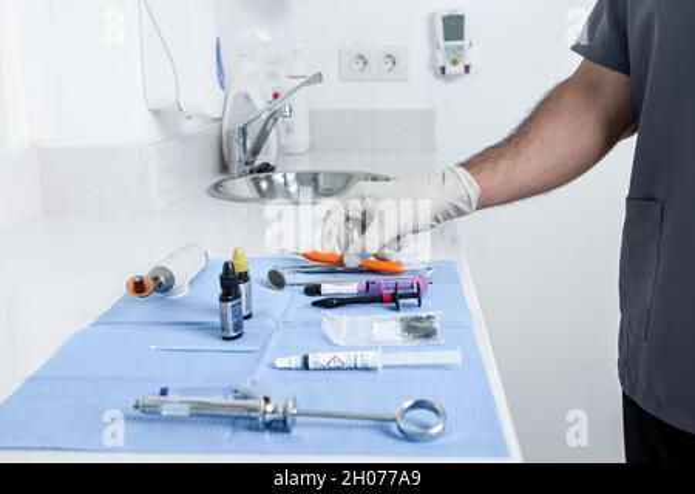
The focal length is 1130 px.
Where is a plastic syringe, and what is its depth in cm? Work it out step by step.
Pixel: (368, 360)
Opposite edges: (275, 363), (461, 357)
Apparent span = sqrt((461 - 275)^2 + (363 - 357)^2) = 186 px
Physical span ≈ 13.7 cm
Depth = focal length * physical span / apparent span = 1130 * 13.7 / 186 = 83.2 cm
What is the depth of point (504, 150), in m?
1.109
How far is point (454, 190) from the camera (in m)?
1.089
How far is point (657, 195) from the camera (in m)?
0.974
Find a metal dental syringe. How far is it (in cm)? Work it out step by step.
Pixel: (289, 414)
Opposite edges: (135, 405), (444, 423)
Apparent span = sqrt((444 - 135)^2 + (423 - 405)^2) = 310 px
Physical span ≈ 20.5 cm
Depth = focal length * physical span / apparent span = 1130 * 20.5 / 310 = 74.7 cm
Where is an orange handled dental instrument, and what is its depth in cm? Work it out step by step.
Pixel: (365, 264)
Opposite edges: (300, 253), (406, 270)
Apparent span = sqrt((406 - 300)^2 + (270 - 253)^2) = 107 px
Physical span ≈ 10.2 cm
Depth = focal length * physical span / apparent span = 1130 * 10.2 / 107 = 107.7 cm
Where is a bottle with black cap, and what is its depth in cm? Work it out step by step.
Pixel: (230, 304)
Opposite edges: (227, 263), (233, 338)
Apparent span = sqrt((233 - 227)^2 + (338 - 263)^2) = 75 px
Physical span ≈ 6.0 cm
Depth = focal length * physical span / apparent span = 1130 * 6.0 / 75 = 90.4 cm
